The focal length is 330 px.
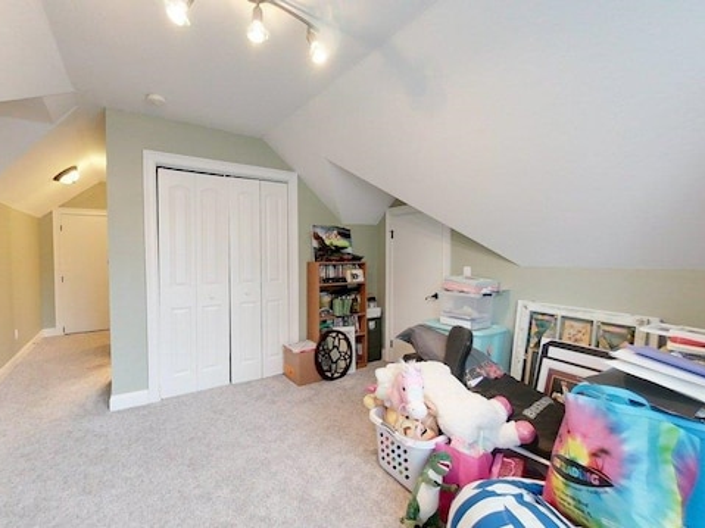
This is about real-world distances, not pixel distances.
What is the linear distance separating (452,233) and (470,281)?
1.95ft

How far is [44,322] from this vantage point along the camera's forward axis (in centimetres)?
454

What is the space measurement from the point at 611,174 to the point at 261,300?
2.82m

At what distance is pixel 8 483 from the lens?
1.66 m

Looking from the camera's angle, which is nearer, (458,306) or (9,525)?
(9,525)

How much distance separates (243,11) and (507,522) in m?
2.34

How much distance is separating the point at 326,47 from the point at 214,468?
250 centimetres

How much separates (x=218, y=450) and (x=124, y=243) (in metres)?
1.78

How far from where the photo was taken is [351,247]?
3785 mm

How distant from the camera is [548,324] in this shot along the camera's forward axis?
7.99 feet

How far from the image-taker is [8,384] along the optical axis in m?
2.91

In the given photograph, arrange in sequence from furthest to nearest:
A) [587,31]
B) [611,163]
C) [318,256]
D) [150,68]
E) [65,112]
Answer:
[318,256]
[65,112]
[150,68]
[611,163]
[587,31]

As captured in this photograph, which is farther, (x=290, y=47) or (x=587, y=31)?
(x=290, y=47)

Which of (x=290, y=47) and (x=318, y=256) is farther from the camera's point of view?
(x=318, y=256)

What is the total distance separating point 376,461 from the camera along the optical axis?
1.99 m

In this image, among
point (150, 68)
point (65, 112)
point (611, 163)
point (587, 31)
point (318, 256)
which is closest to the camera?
point (587, 31)

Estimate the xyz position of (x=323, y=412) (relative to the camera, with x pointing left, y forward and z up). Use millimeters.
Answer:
(247, 2559, -1173)

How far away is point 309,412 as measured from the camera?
2551 mm

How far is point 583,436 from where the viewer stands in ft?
3.88

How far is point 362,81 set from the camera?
2.04 metres

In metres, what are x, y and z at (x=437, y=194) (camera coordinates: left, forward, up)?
(-0.60, 2.42, 0.50)

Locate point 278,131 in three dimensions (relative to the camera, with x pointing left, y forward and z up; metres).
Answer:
(0.70, 2.97, 1.22)

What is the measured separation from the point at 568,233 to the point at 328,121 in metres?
1.81
